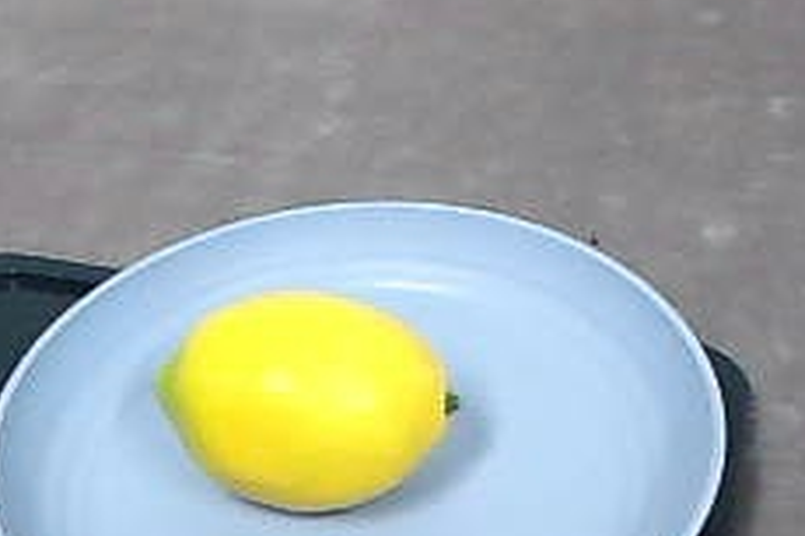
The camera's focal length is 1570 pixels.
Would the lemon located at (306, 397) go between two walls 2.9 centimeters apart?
No.
